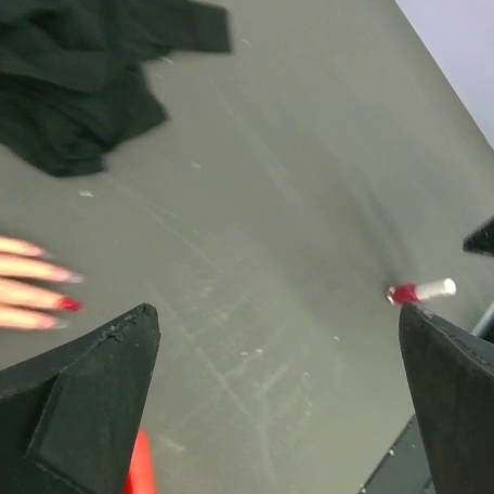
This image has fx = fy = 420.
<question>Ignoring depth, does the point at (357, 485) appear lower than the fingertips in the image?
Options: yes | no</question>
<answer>yes</answer>
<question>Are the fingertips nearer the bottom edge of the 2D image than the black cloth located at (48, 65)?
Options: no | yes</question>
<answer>yes</answer>
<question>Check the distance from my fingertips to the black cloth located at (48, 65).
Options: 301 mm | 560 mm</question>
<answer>301 mm</answer>
